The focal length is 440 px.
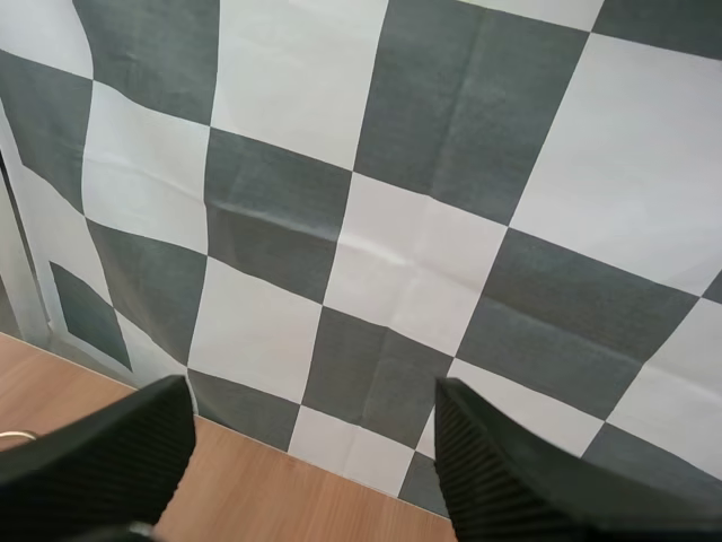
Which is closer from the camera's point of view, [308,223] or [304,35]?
[304,35]

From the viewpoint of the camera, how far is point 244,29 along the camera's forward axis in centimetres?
39.8

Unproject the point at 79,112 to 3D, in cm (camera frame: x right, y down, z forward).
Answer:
(-31.7, -18.2, 48.4)

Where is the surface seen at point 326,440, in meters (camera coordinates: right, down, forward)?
(-0.049, 0.217, 0.573)

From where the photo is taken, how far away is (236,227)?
0.489 m

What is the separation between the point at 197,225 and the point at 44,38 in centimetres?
24.6

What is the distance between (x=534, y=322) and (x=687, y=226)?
14.6 cm

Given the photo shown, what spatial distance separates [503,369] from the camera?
45.0cm

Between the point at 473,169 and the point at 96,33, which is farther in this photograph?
the point at 96,33

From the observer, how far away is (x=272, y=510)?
0.526m

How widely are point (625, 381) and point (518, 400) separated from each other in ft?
0.336

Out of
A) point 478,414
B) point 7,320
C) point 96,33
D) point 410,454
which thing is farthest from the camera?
point 7,320

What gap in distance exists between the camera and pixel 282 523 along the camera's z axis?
0.516 metres

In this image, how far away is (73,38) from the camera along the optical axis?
450mm

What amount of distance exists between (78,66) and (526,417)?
60.5 centimetres

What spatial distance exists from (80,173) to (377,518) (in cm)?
55.4

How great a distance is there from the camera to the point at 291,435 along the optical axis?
58.2 centimetres

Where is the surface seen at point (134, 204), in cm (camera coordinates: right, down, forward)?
(-26.9, -8.3, 51.1)

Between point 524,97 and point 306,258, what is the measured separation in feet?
0.862

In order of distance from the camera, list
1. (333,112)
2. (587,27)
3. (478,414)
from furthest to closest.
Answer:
(333,112), (587,27), (478,414)

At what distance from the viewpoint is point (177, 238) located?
1.705 ft

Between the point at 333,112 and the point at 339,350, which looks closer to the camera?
the point at 333,112

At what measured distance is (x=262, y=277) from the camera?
50.8cm
